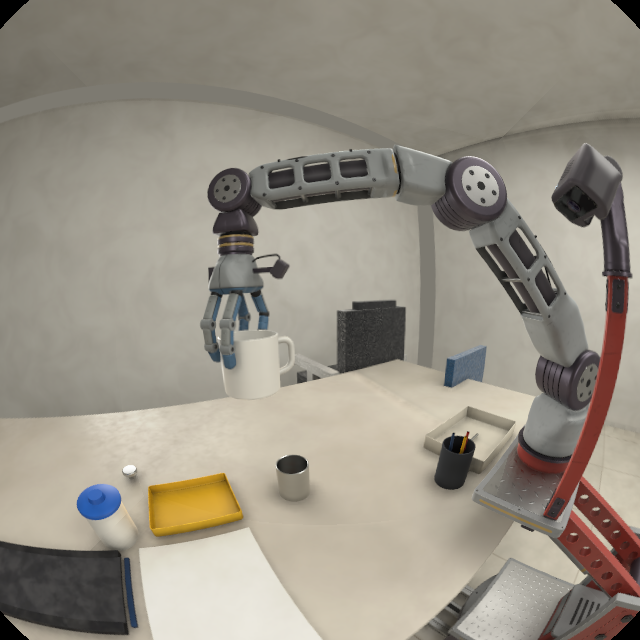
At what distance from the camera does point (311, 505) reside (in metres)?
0.515

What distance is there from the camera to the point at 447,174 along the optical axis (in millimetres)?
306

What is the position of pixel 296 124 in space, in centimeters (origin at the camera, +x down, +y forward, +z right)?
(-214.0, 229.0, -25.7)

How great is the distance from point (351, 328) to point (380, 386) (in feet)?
1.311

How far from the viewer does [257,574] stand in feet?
1.002

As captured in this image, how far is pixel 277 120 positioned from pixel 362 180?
2707 mm

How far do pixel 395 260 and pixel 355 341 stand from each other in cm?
205.4

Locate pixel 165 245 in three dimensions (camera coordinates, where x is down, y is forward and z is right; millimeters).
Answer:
(-617, 1837, -1279)

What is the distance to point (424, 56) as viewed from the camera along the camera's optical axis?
1.160 meters

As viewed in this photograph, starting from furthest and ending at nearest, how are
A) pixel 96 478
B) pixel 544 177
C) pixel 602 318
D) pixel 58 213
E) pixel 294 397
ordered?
pixel 544 177 → pixel 602 318 → pixel 58 213 → pixel 294 397 → pixel 96 478

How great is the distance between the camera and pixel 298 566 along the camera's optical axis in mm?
337

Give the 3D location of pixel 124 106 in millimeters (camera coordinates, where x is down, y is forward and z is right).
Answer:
(-1984, 1334, -1817)

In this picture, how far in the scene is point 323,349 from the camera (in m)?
2.774

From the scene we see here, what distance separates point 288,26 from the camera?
0.948 meters

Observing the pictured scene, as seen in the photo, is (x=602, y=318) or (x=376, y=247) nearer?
(x=602, y=318)

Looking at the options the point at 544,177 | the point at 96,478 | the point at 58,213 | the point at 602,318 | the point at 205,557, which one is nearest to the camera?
the point at 205,557

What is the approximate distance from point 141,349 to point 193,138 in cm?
193.6

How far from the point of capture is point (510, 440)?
2.172ft

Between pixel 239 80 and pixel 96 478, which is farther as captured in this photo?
pixel 239 80

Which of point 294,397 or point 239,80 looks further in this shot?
point 239,80

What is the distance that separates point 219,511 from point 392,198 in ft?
11.704

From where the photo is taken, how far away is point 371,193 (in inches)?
14.73

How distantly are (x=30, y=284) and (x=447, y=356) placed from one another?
182.88 inches
